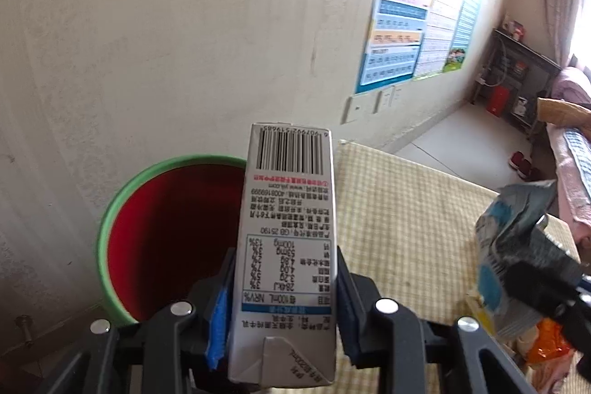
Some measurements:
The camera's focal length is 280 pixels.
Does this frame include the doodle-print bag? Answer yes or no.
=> no
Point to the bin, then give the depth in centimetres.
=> (160, 236), 36.6 centimetres
